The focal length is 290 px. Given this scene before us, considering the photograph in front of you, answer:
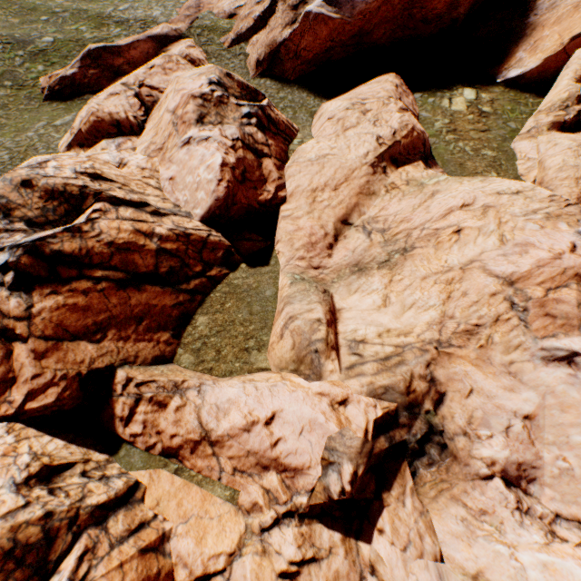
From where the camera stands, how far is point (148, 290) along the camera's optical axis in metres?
16.5

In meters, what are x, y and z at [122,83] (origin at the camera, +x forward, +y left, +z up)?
(27.66, 16.03, 19.75)

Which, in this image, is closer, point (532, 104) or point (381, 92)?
point (381, 92)

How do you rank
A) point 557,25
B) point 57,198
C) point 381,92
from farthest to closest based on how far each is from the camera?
point 557,25
point 381,92
point 57,198

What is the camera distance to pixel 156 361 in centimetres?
1608

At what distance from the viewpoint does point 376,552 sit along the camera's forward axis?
11.9 metres

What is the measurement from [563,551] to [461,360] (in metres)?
7.47

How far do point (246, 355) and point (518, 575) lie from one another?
14.4m

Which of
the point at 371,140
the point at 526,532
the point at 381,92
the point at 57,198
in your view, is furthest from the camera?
the point at 381,92

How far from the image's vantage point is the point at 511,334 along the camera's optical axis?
13398mm

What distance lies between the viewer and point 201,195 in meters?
19.6

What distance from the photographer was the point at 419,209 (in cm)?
1820

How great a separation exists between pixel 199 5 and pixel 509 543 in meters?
60.7

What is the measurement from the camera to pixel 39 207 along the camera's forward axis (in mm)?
15641

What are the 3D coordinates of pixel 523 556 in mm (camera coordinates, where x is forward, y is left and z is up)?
(11234, -9005, -10269)

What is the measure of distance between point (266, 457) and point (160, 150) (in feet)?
77.0

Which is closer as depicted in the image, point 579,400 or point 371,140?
point 579,400

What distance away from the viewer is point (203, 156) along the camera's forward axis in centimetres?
1975

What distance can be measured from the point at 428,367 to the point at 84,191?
20632 millimetres

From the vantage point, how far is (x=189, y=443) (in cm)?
1411

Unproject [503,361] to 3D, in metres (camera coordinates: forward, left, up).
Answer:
(13.31, -9.76, -3.27)

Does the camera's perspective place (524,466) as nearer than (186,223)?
Yes

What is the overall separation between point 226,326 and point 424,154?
20639 mm
